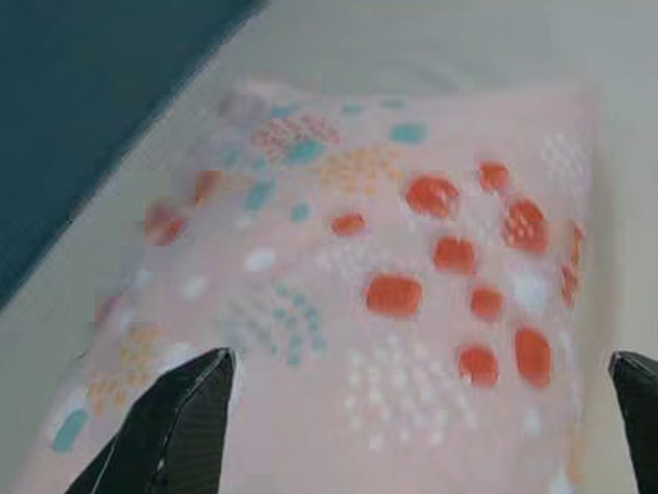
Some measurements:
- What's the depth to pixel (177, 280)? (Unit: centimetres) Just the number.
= 38.9
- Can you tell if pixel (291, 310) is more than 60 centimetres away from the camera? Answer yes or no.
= No
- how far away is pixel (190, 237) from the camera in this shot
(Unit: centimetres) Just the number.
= 42.4
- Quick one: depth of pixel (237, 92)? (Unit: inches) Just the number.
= 23.3
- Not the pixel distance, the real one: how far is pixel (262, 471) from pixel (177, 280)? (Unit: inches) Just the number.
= 5.8
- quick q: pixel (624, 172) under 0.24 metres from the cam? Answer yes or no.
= No
